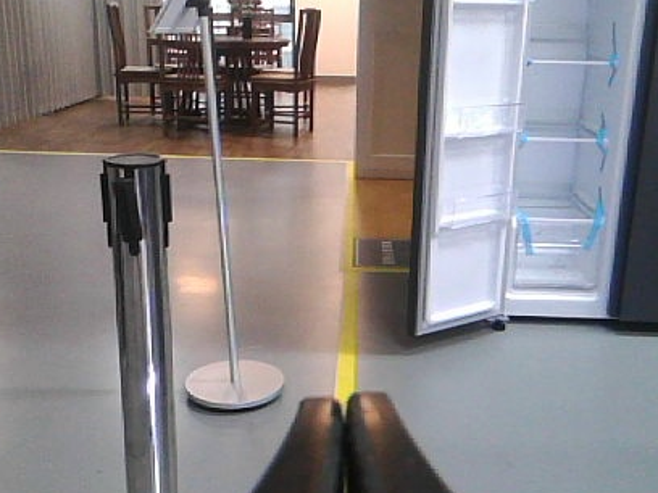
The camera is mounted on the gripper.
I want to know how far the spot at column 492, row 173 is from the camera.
2.44 m

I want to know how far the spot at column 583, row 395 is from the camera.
2.19 m

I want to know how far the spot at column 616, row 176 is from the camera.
2.57 m

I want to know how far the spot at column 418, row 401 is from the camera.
2.14 m

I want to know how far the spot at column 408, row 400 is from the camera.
2.15 m

